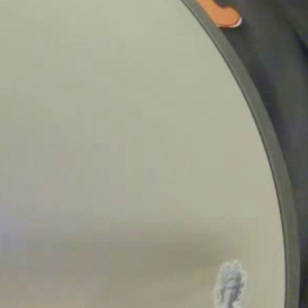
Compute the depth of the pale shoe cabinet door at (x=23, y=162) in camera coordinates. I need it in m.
The pale shoe cabinet door at (x=23, y=162) sits about 0.138 metres away.
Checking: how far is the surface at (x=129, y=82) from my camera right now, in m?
0.176 metres.
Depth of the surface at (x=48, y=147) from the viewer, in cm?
Around 14.5 centimetres.
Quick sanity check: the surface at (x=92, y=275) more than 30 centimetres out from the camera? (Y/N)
N.
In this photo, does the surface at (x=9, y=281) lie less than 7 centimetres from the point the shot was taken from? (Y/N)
N.
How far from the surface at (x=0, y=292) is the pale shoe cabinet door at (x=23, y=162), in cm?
My estimate is 6.5 centimetres.
